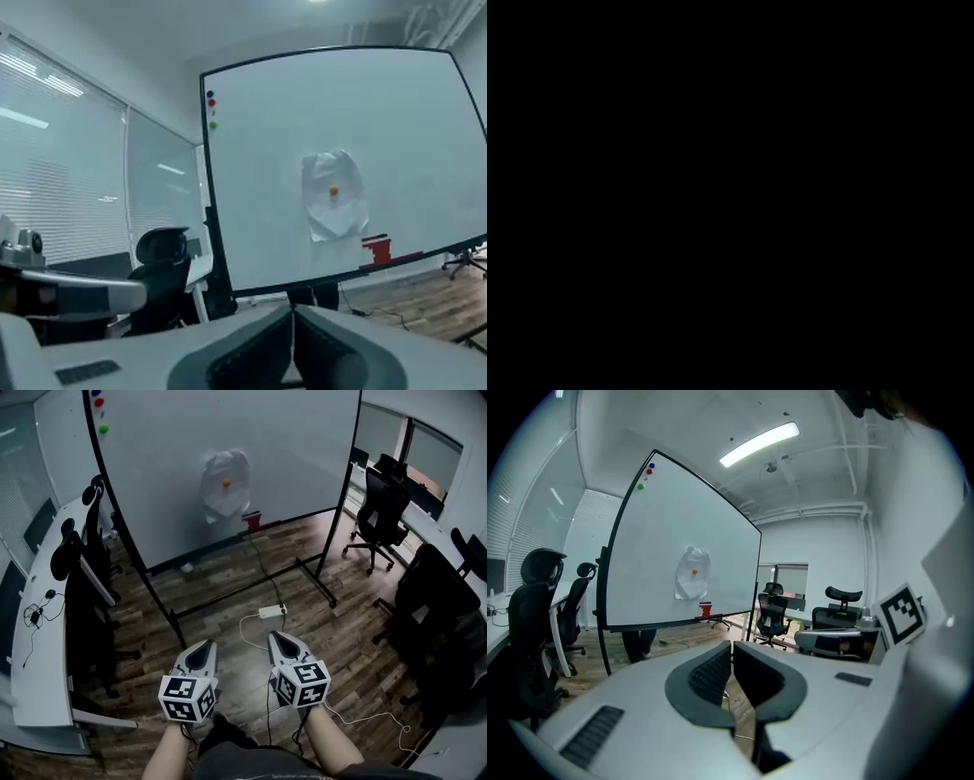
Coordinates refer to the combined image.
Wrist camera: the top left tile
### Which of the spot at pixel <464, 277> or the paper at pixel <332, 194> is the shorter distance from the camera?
the paper at pixel <332, 194>

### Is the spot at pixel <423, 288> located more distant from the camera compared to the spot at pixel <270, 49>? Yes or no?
no

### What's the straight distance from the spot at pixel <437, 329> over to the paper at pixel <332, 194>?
roughly 150.9 cm

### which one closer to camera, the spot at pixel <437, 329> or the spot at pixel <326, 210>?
the spot at pixel <326, 210>

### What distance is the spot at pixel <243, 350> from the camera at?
roughly 6.0 cm

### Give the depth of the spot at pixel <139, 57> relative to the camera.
roughly 216.6 cm

